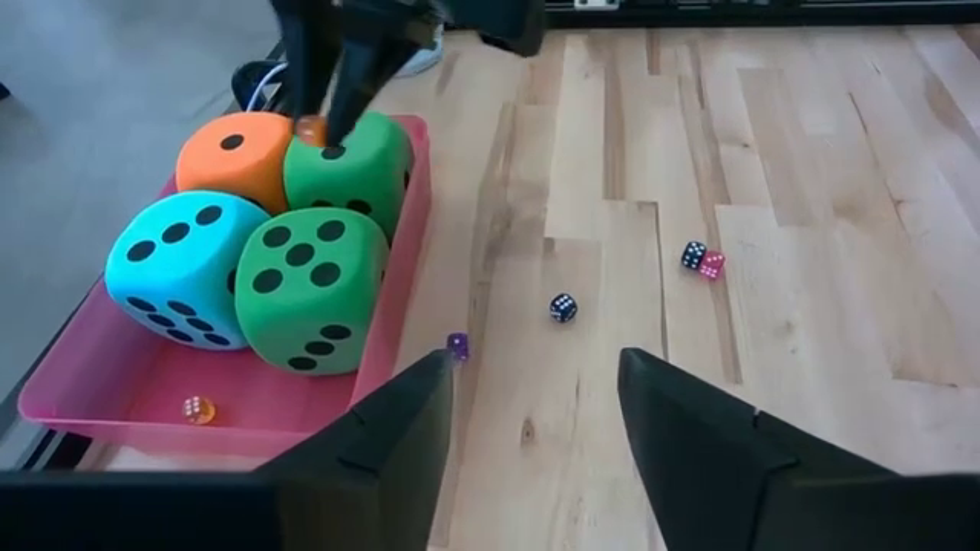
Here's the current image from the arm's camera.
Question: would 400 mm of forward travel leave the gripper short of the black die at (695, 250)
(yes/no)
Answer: no

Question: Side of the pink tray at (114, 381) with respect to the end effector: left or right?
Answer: left

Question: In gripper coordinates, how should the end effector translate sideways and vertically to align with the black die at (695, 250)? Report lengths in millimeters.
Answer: right: 131 and down: 43

